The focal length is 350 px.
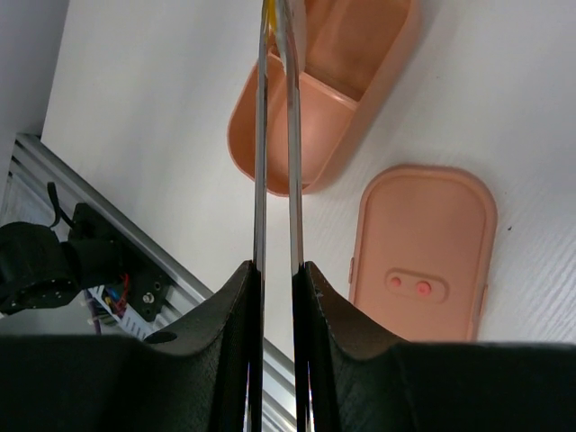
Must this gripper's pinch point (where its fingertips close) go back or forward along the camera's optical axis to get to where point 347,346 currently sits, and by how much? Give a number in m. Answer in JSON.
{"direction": "back", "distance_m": 0.083}

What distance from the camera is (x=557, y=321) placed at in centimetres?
24.0

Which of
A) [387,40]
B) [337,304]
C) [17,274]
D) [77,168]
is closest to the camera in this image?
[337,304]

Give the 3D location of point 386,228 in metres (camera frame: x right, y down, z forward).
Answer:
(0.080, 0.007, 0.286)

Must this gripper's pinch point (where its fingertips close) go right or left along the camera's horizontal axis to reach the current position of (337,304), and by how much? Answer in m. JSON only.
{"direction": "right", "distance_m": 0.018}

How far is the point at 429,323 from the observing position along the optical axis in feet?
0.901

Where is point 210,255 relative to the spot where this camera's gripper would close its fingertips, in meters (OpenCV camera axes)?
(-0.083, 0.020, 0.243)

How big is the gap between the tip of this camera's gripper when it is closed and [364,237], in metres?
0.162

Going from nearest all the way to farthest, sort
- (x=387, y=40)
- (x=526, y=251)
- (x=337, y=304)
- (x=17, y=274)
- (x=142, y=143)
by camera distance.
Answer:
(x=337, y=304), (x=526, y=251), (x=387, y=40), (x=17, y=274), (x=142, y=143)

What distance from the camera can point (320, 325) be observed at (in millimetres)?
90

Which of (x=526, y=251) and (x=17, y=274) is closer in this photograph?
(x=526, y=251)

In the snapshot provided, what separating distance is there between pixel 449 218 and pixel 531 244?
56 mm

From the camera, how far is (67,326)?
0.550m

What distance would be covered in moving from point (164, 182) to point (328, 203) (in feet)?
0.697

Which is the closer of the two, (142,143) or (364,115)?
(364,115)

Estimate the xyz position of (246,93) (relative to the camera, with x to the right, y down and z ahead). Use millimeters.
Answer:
(-36, -108, 302)

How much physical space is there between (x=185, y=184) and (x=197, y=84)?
4.36 inches

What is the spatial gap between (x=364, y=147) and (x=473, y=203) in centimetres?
9.5

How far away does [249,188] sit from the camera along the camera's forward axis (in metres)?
0.357

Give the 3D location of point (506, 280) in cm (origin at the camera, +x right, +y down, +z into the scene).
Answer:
(15.8, 4.4, 25.3)

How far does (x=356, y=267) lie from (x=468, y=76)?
6.63 inches

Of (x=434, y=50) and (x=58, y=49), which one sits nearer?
(x=434, y=50)

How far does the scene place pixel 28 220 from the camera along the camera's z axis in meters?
0.583

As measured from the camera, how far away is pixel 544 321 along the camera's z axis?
0.243 m

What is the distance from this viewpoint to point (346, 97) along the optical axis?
28.4 cm

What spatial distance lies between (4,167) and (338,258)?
617 millimetres

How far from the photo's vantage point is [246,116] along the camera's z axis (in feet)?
1.038
